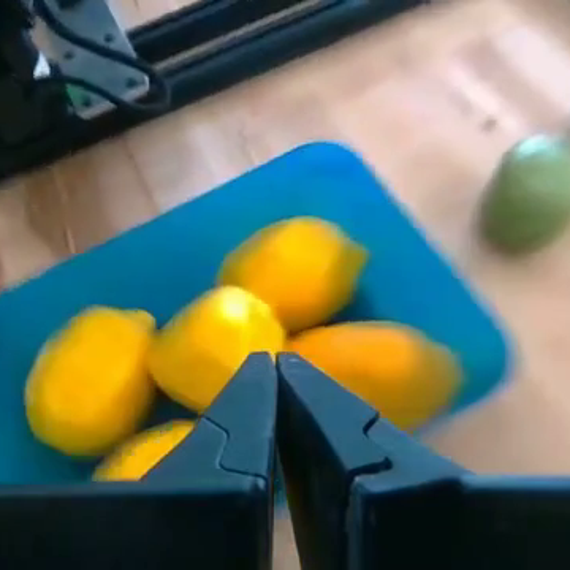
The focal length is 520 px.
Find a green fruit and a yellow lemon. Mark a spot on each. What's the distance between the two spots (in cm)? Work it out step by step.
Green fruit: pixel (545, 181), depth ≈ 22.9 cm
Yellow lemon: pixel (91, 388), depth ≈ 21.1 cm
Gap in the image plane ≈ 21.7 cm
Depth gap = 22.9 − 21.1 = 1.8 cm
Distance = √(gap in the image plane² + depth gap²) = √(21.7² + 1.8²) = 21.8 cm
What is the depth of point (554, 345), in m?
0.231
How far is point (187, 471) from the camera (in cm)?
5.9
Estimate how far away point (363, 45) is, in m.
0.348
